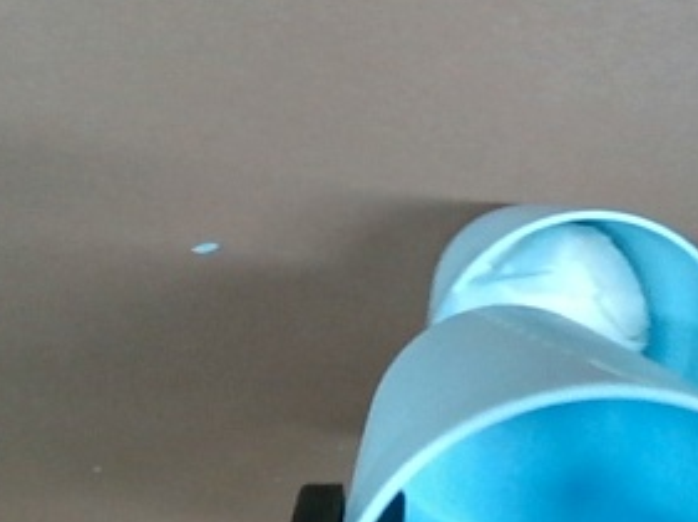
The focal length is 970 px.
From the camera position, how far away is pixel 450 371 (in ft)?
0.572

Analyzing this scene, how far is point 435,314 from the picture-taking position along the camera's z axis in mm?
278

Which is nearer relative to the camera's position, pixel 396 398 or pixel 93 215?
pixel 396 398

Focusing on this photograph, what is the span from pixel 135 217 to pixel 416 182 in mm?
86

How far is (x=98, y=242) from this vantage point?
11.77 inches

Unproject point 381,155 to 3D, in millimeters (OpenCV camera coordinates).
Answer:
(10, -32, 294)

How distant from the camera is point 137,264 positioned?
30.0 cm

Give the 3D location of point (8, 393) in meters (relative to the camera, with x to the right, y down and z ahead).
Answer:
(-0.105, 0.041, 0.308)

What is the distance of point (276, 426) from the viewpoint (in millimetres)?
311

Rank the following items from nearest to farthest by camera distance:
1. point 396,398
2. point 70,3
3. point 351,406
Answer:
point 396,398 < point 70,3 < point 351,406

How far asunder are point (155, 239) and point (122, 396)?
0.168ft

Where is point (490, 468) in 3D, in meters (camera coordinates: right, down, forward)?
(0.033, 0.047, 0.222)

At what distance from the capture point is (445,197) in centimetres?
29.7

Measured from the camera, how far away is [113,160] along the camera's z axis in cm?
29.4

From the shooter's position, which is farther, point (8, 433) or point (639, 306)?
point (8, 433)

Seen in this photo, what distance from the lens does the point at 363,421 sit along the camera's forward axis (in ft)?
1.020

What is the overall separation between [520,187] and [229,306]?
9.8 cm

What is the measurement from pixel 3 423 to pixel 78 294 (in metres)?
0.048

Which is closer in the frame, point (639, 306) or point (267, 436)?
point (639, 306)

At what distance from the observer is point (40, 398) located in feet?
1.012

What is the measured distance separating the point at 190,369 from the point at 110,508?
0.053 metres

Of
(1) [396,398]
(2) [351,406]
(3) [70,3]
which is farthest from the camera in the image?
(2) [351,406]

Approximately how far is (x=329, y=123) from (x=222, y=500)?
12.6cm
